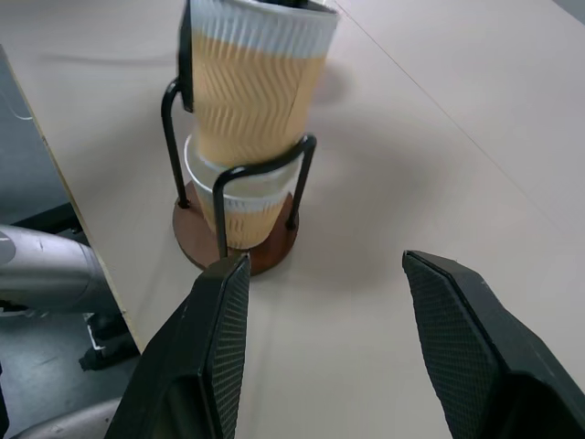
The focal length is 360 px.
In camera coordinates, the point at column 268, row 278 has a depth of 30.4 centimetres.
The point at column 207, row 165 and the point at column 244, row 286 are 13.3 centimetres apart.
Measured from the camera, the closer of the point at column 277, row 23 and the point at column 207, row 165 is the point at column 277, row 23.
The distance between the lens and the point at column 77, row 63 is 37.6 centimetres.
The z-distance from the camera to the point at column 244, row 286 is 9.5 centimetres.
